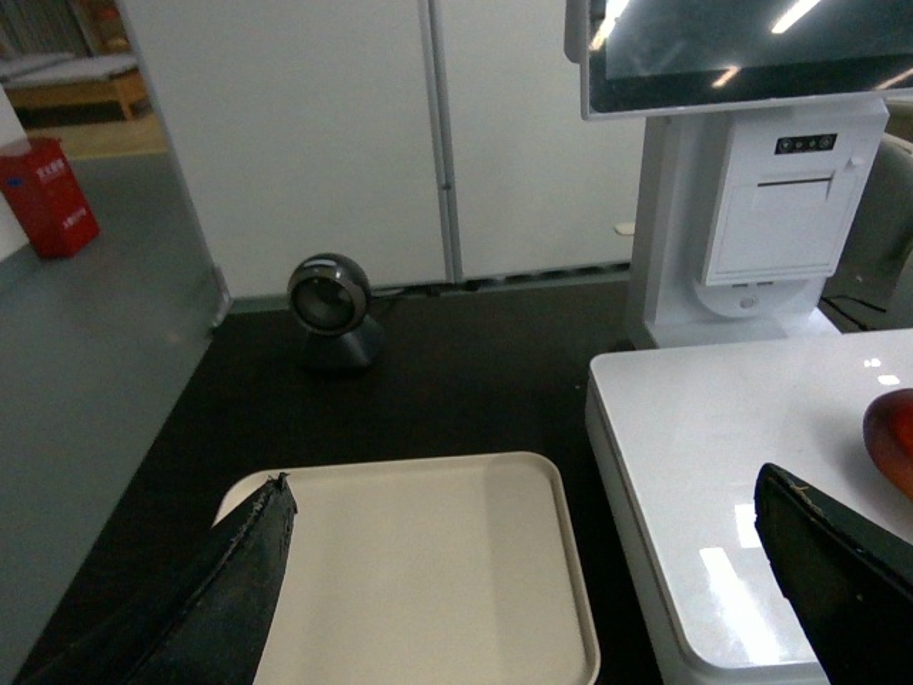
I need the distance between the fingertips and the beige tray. Roughly 38.4 centimeters.
